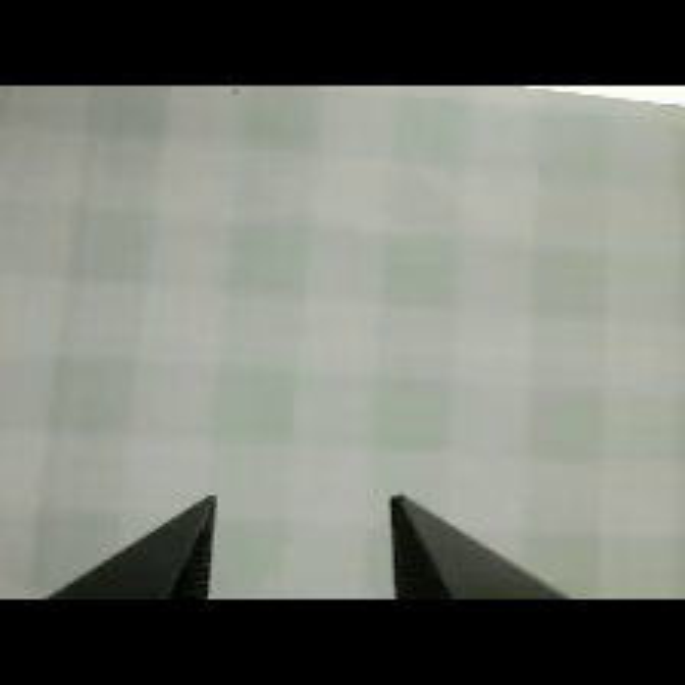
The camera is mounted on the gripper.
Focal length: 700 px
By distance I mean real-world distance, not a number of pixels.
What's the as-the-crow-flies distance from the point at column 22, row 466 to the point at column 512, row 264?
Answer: 267 mm
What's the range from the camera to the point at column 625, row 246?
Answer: 375 mm
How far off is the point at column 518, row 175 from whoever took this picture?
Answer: 371 mm
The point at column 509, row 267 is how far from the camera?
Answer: 368 mm
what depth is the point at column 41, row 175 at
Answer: 354 mm
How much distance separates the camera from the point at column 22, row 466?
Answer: 338 mm
